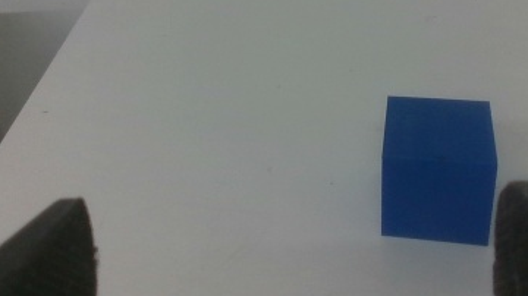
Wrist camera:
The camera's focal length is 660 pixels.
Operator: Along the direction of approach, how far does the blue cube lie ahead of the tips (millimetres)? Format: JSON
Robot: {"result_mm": 165}
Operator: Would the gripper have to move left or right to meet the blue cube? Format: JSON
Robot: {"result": "right"}
